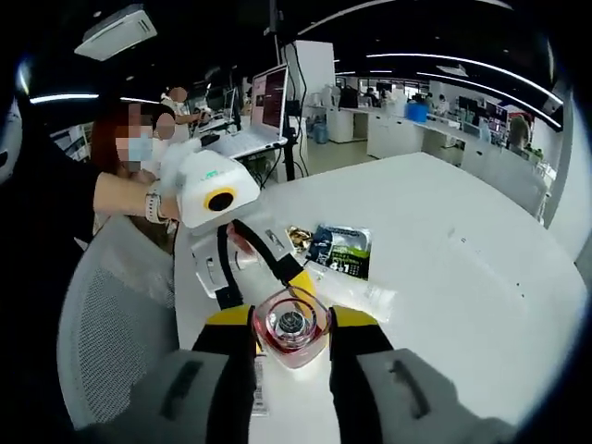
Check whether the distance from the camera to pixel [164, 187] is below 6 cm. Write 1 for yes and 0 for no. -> 0
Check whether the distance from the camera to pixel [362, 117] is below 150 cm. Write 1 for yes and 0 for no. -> 0
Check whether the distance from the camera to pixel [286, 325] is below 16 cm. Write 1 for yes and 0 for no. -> 1
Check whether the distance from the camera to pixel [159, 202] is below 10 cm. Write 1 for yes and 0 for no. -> 0
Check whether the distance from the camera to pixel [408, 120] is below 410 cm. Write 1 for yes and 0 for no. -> 1
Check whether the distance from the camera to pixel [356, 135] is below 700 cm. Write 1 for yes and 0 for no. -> 1
